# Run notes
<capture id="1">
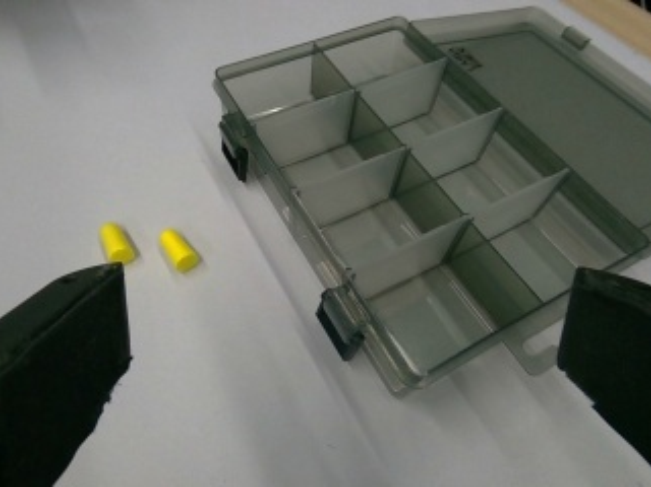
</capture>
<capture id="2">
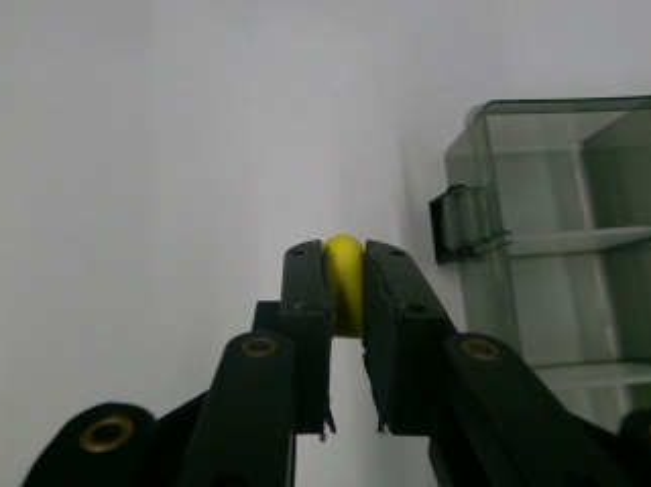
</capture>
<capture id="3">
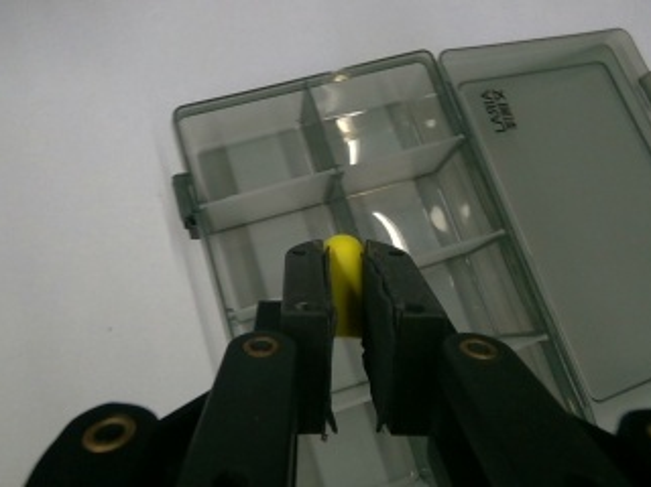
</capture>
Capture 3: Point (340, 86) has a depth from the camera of 21.8 cm.
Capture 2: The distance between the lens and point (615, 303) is 19.0 cm.
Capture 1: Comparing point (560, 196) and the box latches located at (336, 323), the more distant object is point (560, 196).
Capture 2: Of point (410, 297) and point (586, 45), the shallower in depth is point (410, 297).
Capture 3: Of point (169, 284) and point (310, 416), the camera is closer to point (310, 416).
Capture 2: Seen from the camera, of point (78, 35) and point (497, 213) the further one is point (78, 35).
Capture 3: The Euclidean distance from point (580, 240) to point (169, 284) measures 21.8 cm.
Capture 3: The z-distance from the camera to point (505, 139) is 24.6 cm.
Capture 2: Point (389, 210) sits 19.3 cm from the camera.
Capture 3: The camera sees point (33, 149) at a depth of 23.1 cm.
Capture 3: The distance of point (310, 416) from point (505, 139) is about 22.0 cm.
